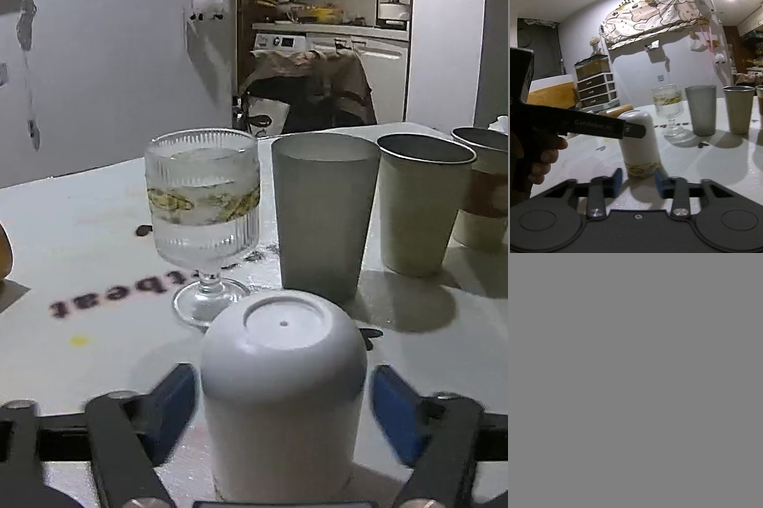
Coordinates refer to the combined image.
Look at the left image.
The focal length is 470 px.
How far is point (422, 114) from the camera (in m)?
2.01
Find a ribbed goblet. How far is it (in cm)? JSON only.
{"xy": [202, 216], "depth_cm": 26.9}
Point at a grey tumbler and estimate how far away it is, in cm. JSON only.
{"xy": [324, 216], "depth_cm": 30.7}
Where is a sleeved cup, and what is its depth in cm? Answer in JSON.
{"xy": [490, 197], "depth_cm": 38.8}
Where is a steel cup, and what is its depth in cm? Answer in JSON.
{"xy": [421, 212], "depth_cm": 34.4}
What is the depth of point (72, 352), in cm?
28.7
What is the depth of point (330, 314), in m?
0.14
